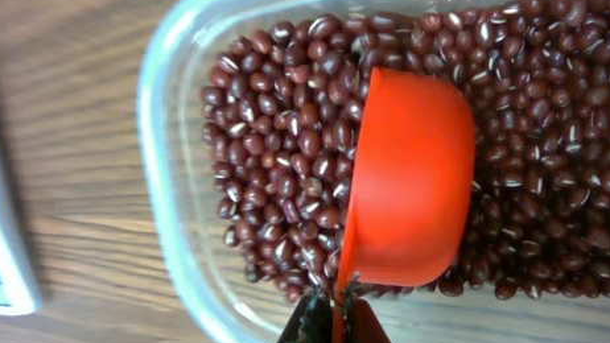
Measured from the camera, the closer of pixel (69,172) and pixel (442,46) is pixel (442,46).
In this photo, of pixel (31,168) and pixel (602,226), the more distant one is pixel (31,168).
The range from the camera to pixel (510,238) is 0.13 m.
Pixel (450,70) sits 0.13 m from the camera.
